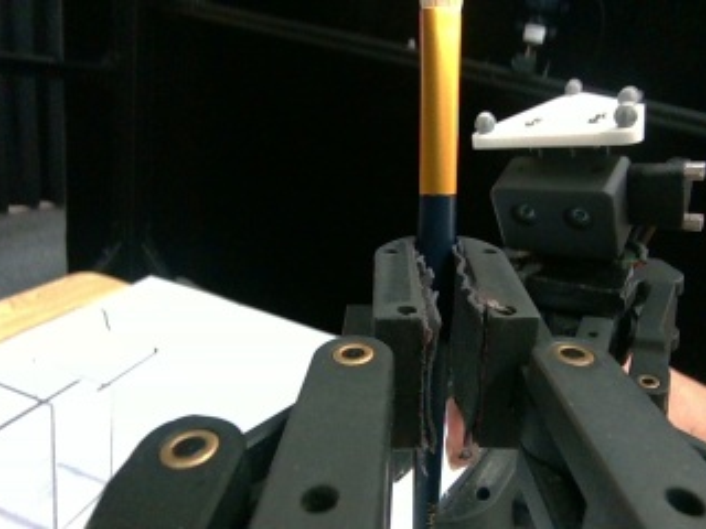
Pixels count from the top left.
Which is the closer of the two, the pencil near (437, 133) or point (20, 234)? Looks like the pencil near (437, 133).
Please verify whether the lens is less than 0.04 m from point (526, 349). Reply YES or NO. NO.
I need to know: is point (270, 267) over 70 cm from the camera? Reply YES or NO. YES.
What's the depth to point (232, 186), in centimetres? About 133.1 cm from the camera.
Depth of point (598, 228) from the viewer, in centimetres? Roughly 15.4 cm.
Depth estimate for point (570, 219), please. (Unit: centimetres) Approximately 15.9 cm.
